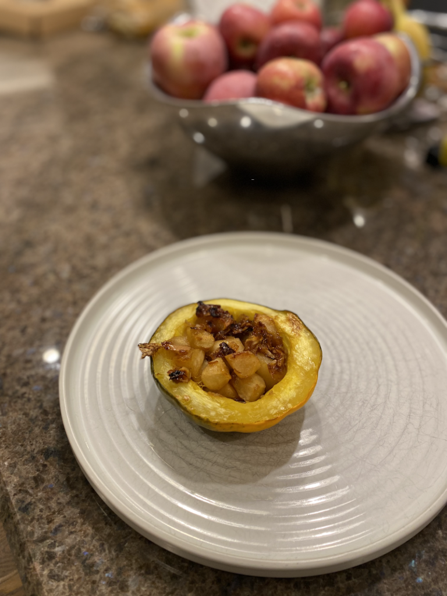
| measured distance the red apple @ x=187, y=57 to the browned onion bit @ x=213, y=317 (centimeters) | 31 |
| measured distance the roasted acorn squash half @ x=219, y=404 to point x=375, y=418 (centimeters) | 11 |
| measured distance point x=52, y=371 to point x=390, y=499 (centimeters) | 27 |
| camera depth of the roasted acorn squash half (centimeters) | 43 |
